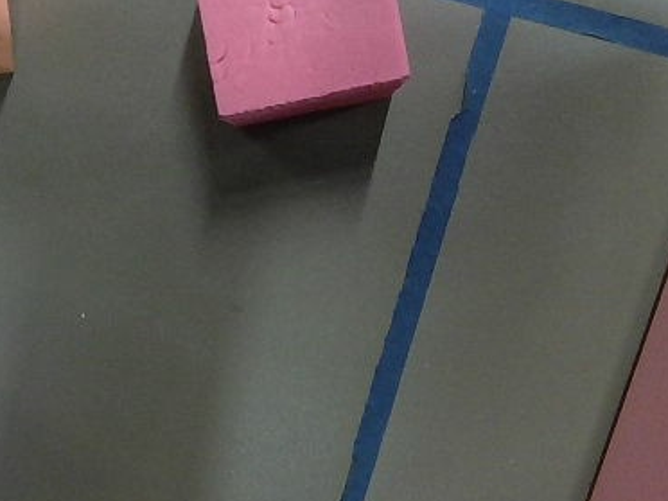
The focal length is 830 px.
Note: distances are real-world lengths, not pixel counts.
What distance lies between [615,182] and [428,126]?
0.070 metres

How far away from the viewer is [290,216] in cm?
31.3

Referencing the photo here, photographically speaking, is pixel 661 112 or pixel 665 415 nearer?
pixel 665 415

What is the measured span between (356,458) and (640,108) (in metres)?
0.166

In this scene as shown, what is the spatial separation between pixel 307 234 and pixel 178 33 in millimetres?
90

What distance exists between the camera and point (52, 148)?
30.9 cm

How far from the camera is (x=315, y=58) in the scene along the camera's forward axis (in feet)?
0.828

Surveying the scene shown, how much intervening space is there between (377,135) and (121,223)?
103 millimetres

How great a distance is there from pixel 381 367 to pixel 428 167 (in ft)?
0.252

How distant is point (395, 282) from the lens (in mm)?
316

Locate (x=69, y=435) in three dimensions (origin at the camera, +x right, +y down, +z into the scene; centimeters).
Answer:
(-10.4, 7.3, 31.9)

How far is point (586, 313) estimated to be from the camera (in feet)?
1.043

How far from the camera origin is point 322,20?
25.1cm

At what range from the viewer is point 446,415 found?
0.321 meters

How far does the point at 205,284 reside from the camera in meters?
0.315

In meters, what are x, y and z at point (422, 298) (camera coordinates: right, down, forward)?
(0.033, 0.018, 0.316)

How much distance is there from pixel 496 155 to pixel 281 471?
0.145 meters

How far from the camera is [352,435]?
1.052 ft

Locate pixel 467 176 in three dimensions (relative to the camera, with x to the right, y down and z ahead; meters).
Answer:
(0.049, -0.027, 0.313)
